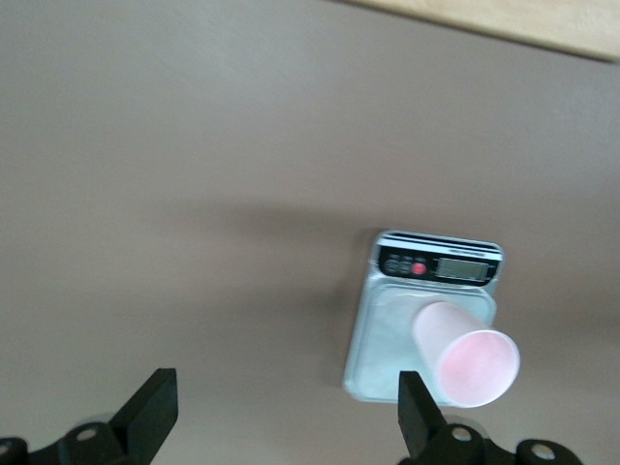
<question>When you look at this picture and think about how far things are from the camera, which would you say is nearer, the point at (269, 145) or the point at (573, 419)?
a. the point at (269, 145) b. the point at (573, 419)</question>
<answer>a</answer>
<question>Give an estimate of the distance between the point at (200, 249) and the point at (589, 77).
a. 61 cm b. 44 cm c. 31 cm</question>
<answer>b</answer>
<question>Estimate the distance from the camera to the point at (200, 249).
a. 84 cm b. 39 cm</question>
<answer>b</answer>
<question>In this image, is the point at (312, 157) over 80 cm away from the camera?
a. No b. Yes</question>
<answer>a</answer>
<question>Any idea how far the point at (9, 234) is from the point at (269, 145)?
a. 27 cm b. 15 cm</question>
<answer>a</answer>
